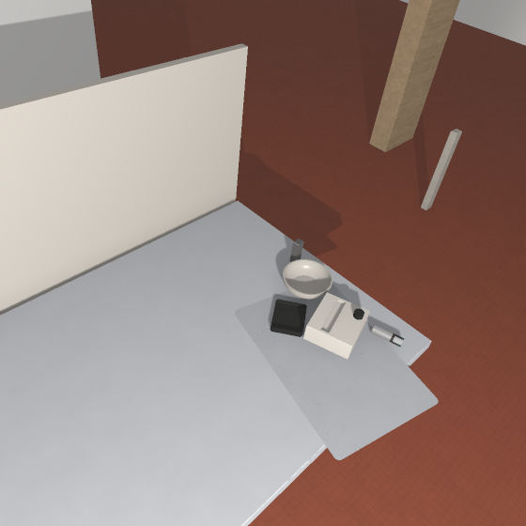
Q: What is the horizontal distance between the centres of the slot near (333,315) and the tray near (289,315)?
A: ~95 millimetres
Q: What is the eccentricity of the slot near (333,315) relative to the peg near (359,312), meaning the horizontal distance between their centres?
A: ~54 millimetres
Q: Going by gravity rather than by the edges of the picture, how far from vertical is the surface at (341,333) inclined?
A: ~90 deg
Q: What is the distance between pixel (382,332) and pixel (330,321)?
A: ~122 millimetres
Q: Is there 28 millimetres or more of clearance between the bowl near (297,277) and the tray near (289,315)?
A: no
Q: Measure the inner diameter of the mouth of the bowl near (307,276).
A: ~112 millimetres
